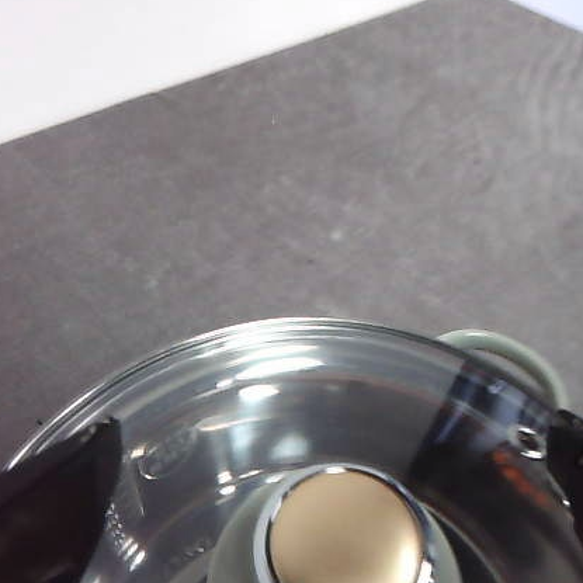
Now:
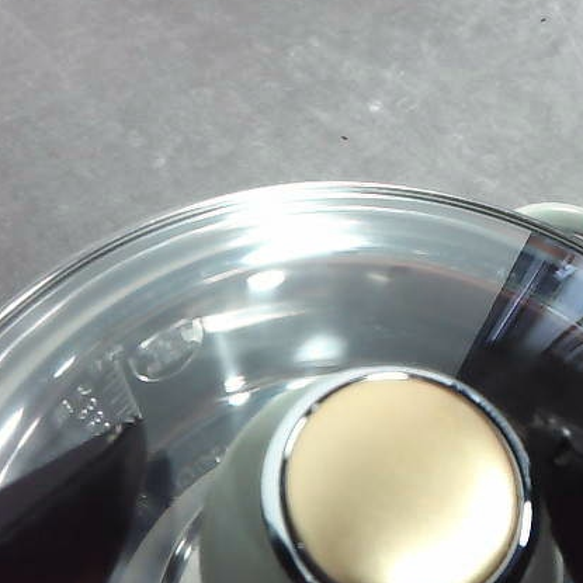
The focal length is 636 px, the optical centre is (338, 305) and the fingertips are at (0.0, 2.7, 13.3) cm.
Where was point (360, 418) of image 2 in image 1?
[319, 499]
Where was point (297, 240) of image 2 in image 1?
[272, 362]
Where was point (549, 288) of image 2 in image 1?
[465, 399]
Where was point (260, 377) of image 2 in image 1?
[244, 472]
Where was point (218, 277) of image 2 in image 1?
[210, 393]
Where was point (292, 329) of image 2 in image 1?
[270, 432]
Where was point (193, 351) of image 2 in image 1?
[188, 453]
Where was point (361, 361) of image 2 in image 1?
[322, 458]
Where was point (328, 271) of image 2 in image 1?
[298, 387]
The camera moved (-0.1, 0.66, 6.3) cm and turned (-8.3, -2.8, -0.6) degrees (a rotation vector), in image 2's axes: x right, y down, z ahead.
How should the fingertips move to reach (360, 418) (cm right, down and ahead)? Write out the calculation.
Same point in image 1: (319, 499)
Lens distortion: small
Without the rotation = (319, 499) rotated by (8.3, 2.8, 0.6) degrees = (349, 402)
Parallax in y = 402 − 418 = -16 px
Pixels from centre = 402 − 305 = 97 px
Depth = (focal length × move down − pixels from centre × move ahead) ÷ parallax = (636 × 0.66 − 97 × 6.3) ÷ (-16) = (419.76 − 611.1) ÷ (-16) = -191.34 ÷ (-16) = 12.0 cm
Right of the camera = (x − centre x) × depth ÷ focal length = (360 − 338) × 12.0 ÷ 636 = 0.4 cm
Down from the camera = (y − centre y) × depth ÷ focal length = (418 − 305) × 12.0 ÷ 636 = 2.1 cm
From the fingertips = (right, down, depth) − fingertips = (0.4, 2.1, 12.0) − (0.0, 2.7, 13.3) = (0.4, -0.6, -1.3) cm
Between the fingers? maybe
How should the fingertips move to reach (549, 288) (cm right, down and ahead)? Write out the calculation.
Same point in image 1: (465, 399)
Lens distortion: small
Without the rotation = (465, 399) rotated by (8.3, 2.8, 0.6) degrees = (496, 308)
Parallax in x = 496 − 549 = -53 px
Pixels from centre = 496 − 338 = 158 px
Depth = (focal length × move right − pixels from centre × move ahead) ÷ parallax = (636 × (-0.1) − 158 × 6.3) ÷ (-53) = (-63.6 − 995.4) ÷ (-53) = -1059 ÷ (-53) = 20.0 cm
Right of the camera = (x − centre x) × depth ÷ focal length = (549 − 338) × 20.0 ÷ 636 = 6.6 cm
Down from the camera = (y − centre y) × depth ÷ focal length = (288 − 305) × 20.0 ÷ 636 = -0.5 cm
From the fingertips = (right, down, depth) − fingertips = (6.6, -0.5, 20.0) − (0.0, 2.7, 13.3) = (6.6, -3.2, 6.7) cm
Between the fingers? no
